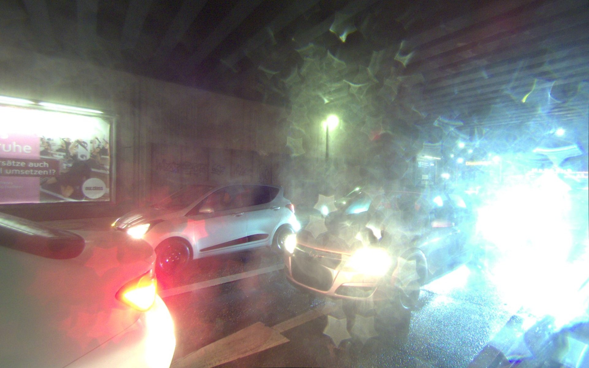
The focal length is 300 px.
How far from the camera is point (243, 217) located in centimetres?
571

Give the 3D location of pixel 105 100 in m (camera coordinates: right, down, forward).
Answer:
(-5.81, -2.42, 9.56)

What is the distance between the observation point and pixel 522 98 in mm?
14061

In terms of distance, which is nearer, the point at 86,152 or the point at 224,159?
the point at 86,152

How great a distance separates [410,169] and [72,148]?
20.9m

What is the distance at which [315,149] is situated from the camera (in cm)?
1600

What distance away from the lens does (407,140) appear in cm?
2270

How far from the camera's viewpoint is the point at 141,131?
33.9 feet

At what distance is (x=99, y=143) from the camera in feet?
30.9

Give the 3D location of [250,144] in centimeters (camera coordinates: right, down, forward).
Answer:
(-177, -150, 1330)

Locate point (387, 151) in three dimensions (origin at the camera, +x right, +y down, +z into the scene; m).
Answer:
(6.61, -1.89, 20.85)

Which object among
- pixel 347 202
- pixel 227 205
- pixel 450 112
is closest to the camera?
pixel 347 202

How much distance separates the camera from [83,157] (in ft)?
29.9

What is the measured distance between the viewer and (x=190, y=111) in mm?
11452

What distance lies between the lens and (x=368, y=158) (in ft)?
63.4

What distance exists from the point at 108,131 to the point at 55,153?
1.50m

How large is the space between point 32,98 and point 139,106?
2876mm

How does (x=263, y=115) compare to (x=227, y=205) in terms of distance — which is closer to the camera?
(x=227, y=205)

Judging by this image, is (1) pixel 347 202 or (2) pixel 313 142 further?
(2) pixel 313 142

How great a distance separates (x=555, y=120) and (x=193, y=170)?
70.1ft

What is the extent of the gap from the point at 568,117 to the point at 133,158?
2326 cm

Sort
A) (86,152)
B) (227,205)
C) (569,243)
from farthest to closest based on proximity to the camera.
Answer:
(86,152)
(569,243)
(227,205)

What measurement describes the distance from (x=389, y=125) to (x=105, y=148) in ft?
58.4
